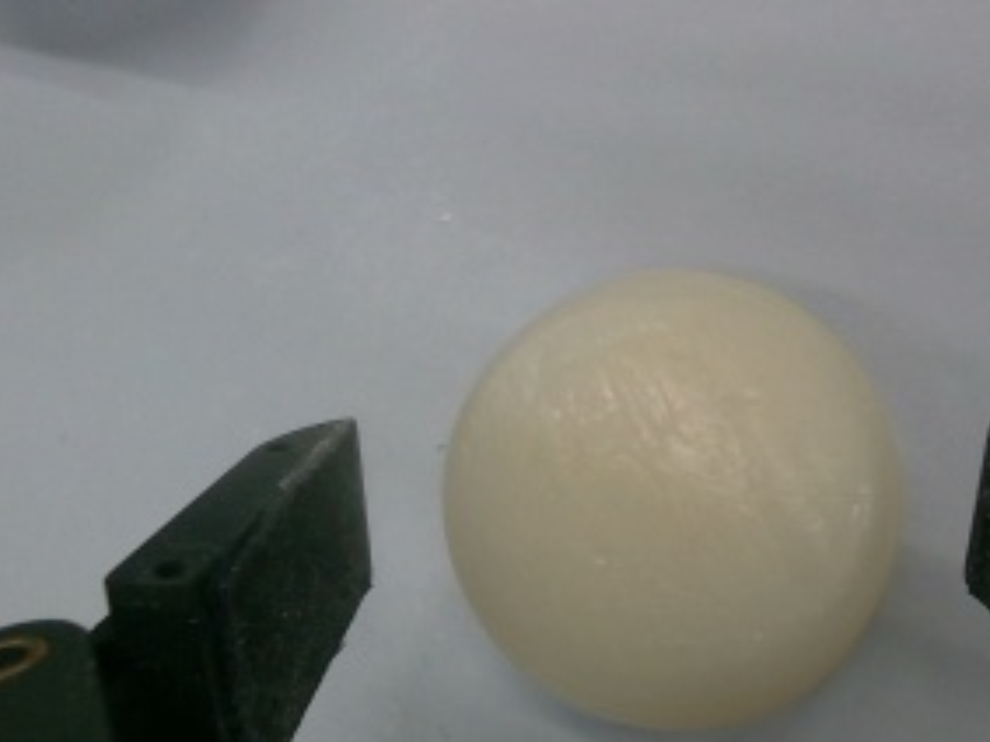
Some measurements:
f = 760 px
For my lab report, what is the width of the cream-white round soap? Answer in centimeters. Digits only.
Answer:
6.2
